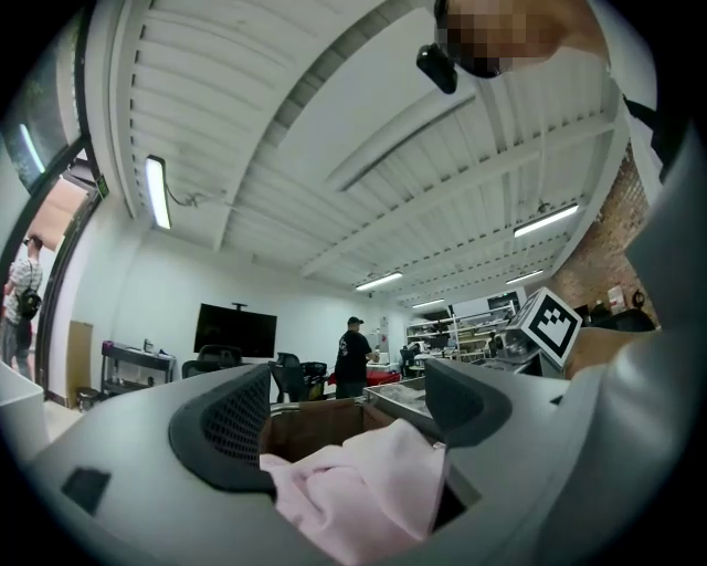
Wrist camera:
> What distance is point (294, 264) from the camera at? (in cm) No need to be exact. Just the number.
363
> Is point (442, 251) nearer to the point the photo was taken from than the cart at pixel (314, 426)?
no
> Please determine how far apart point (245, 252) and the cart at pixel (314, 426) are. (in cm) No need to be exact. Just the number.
346
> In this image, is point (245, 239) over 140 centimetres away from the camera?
yes
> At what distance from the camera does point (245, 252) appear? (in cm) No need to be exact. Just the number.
301
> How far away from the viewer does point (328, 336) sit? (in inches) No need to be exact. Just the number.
154
